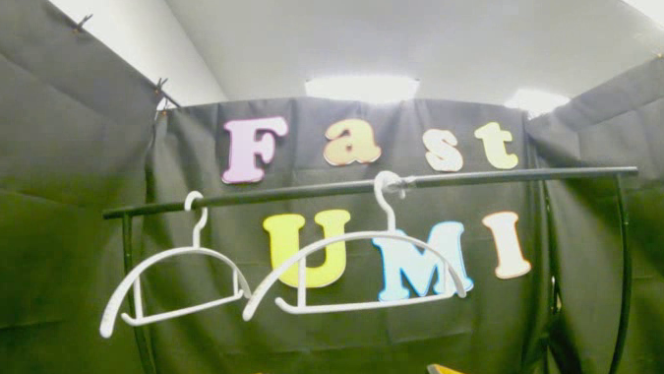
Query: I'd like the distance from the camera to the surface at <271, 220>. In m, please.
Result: Maybe 1.207 m.
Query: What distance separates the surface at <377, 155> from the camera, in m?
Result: It's roughly 1.350 m from the lens.
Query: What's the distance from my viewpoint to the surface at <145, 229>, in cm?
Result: Estimated at 112.5 cm.
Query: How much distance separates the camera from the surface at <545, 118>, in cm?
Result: 127.4 cm from the camera.
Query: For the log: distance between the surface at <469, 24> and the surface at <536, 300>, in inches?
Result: 93.9 in
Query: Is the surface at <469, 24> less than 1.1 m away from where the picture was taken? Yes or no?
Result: No
